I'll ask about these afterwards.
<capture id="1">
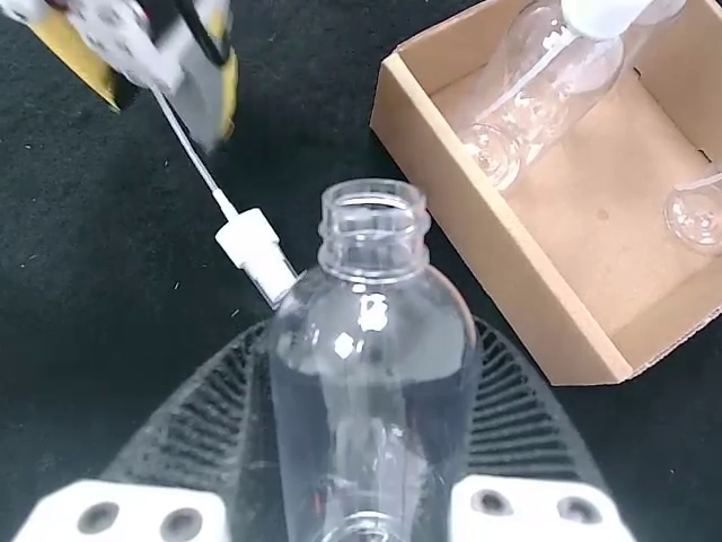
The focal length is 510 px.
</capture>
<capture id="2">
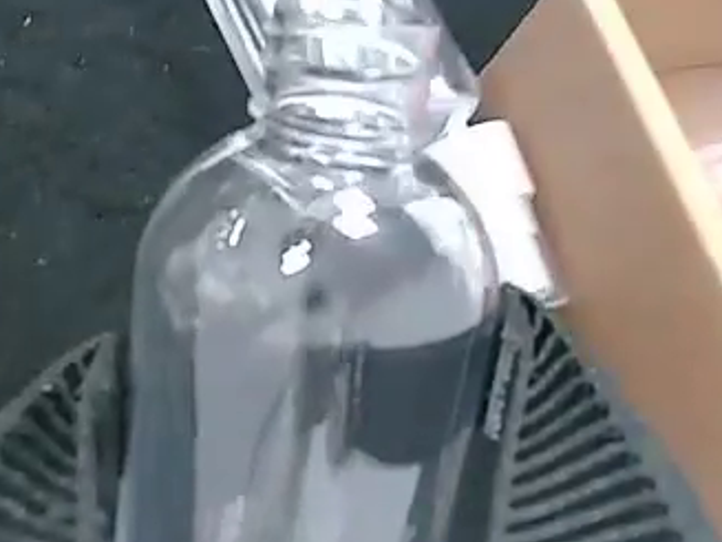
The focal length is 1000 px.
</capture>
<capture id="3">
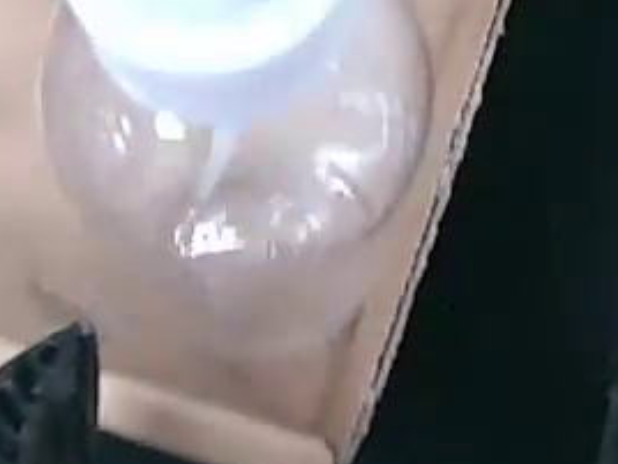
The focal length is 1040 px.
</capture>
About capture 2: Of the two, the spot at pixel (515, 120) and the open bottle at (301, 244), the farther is the spot at pixel (515, 120).
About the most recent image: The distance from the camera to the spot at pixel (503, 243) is 188 millimeters.
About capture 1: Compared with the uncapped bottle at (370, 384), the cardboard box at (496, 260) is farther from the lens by 88 millimeters.
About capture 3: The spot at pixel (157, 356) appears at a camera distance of 188 millimeters.
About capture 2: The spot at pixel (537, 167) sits 211 millimeters from the camera.
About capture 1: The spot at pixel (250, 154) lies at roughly 242 millimeters from the camera.
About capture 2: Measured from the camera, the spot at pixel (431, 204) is 115 millimeters away.
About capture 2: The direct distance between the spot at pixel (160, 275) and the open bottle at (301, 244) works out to 17 millimeters.
